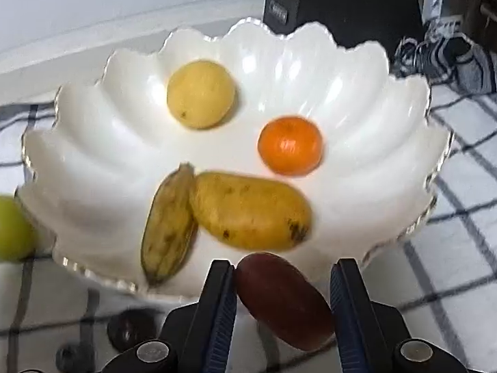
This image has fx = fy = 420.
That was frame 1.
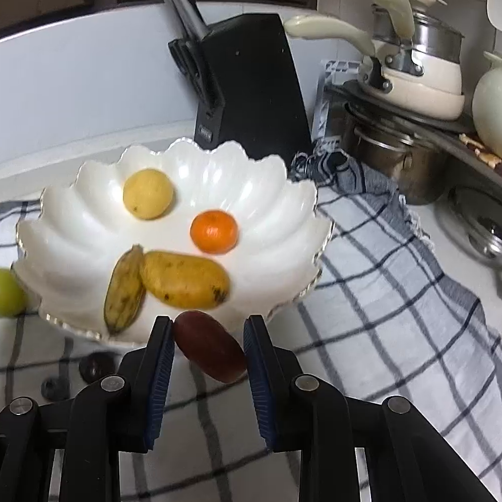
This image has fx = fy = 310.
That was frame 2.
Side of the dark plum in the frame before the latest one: left.
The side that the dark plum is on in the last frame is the left.
